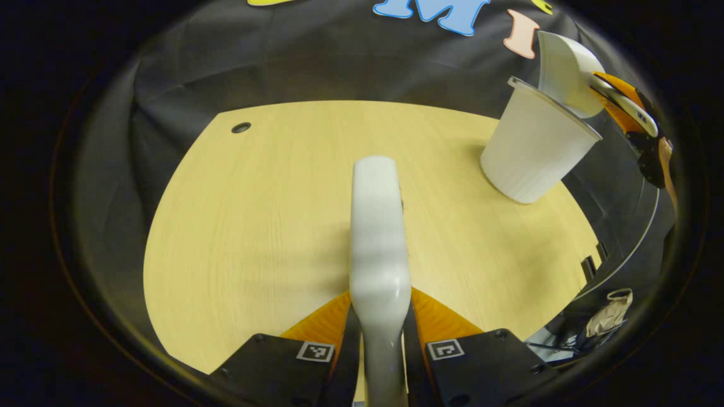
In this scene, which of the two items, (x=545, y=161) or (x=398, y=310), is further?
(x=545, y=161)

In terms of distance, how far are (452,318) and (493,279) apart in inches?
7.76

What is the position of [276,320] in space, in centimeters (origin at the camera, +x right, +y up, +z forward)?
(-10.3, -15.5, 18.0)

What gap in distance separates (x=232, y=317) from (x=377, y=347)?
20.2 cm

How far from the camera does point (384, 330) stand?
0.303 ft

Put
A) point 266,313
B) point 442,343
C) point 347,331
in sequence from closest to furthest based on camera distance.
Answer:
1. point 442,343
2. point 347,331
3. point 266,313

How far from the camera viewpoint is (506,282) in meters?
0.218

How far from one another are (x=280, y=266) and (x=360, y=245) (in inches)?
6.29

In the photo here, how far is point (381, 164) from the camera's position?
0.147 meters

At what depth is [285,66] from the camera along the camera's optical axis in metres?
0.375

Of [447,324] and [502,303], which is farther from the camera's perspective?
[502,303]

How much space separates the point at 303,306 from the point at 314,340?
0.460 feet

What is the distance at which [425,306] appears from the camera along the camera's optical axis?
108 millimetres

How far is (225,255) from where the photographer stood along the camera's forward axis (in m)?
0.222

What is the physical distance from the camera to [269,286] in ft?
0.678

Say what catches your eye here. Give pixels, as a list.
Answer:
- broom (379, 234)
- worktop (240, 221)

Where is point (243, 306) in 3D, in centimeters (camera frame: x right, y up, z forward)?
(-14.9, -14.5, 18.5)

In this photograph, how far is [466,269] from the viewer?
0.232 metres
